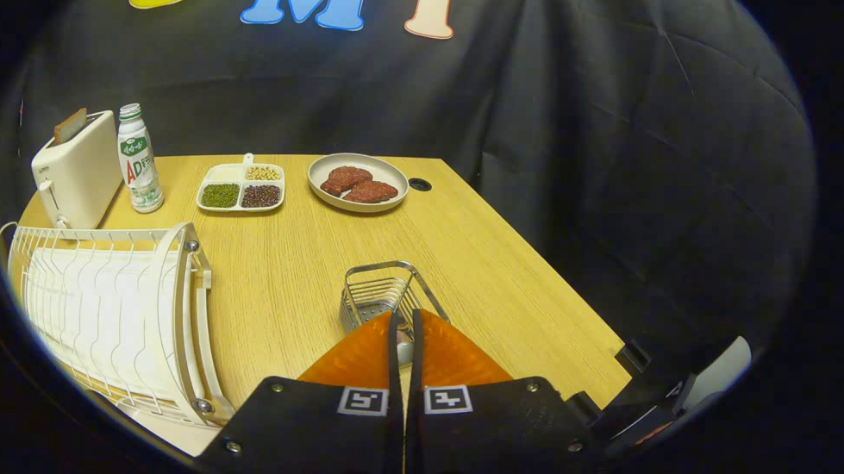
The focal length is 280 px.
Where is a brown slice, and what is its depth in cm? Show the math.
Pixel: (372, 190)
Opposite edges: (350, 191), (397, 191)
Size in pixels = 397 - 350 = 47 px
Actual size ≈ 8.7 cm
Depth = focal length × actual size / size in pixels = 280 × 8.7 / 47 = 51.8 cm
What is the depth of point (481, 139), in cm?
102.4
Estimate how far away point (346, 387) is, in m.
0.068
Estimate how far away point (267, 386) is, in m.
0.062
